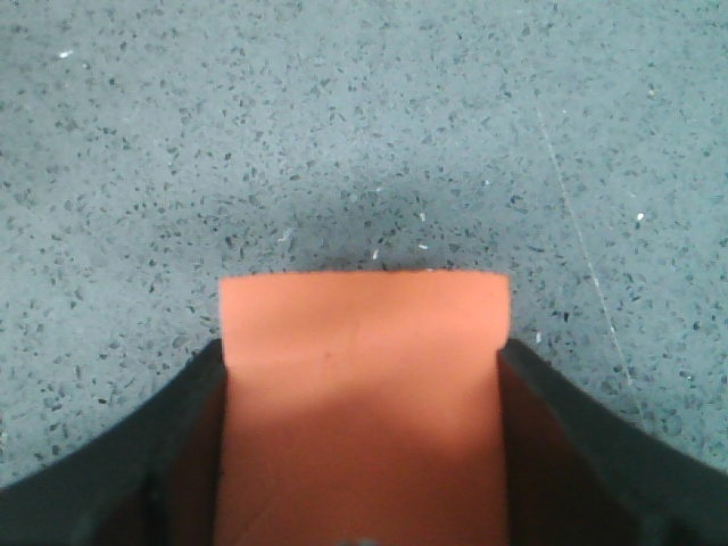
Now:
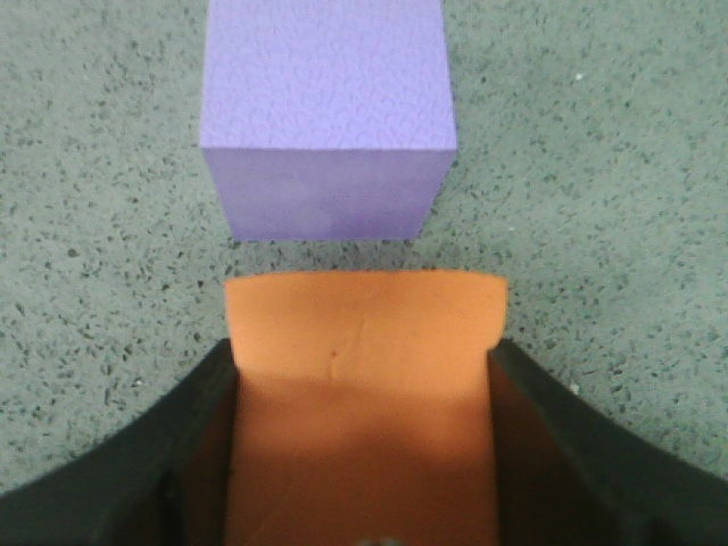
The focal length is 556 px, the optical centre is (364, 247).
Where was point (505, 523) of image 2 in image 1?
on the gripper
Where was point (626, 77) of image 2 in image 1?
[117, 48]
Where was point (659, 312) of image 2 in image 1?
[120, 324]
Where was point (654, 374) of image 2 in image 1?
[103, 401]
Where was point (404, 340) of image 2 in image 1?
moved
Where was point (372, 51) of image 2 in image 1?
out of view
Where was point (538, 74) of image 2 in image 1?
[5, 60]
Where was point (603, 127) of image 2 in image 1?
[80, 113]
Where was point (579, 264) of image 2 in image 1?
[27, 285]
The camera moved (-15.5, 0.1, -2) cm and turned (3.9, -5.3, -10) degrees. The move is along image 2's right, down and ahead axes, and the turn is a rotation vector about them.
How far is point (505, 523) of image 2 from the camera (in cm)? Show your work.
Same point in image 1: it moves with the camera, so can't triangulate
Depth ~ 9.8 cm
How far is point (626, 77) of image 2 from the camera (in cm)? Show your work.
Same point in image 1: (117, 48)
Lens distortion: small
With the camera's turn undone = (117, 48) rotated by (-3.9, 5.3, 10) degrees = (213, 62)
Shift in x = 213 - 626 = -413 px
Pixels from centre = 213 - 364 = -151 px
Depth = (focal length * move right - pixels from centre * move ahead) / shift = (556 * (-15.5) - (-151) * (-2)) / (-413) = (-8618 - 302) / (-413) = -8920 / (-413) = 21.6 cm
